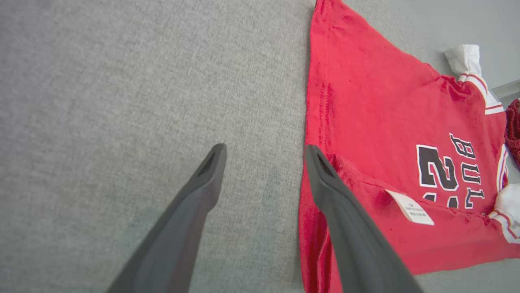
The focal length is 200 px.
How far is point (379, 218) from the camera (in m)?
0.169
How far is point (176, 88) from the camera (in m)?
0.123
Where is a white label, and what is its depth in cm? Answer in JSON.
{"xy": [414, 212], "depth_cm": 14.9}
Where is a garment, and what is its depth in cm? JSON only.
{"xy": [407, 124], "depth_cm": 20.7}
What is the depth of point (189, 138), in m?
0.121
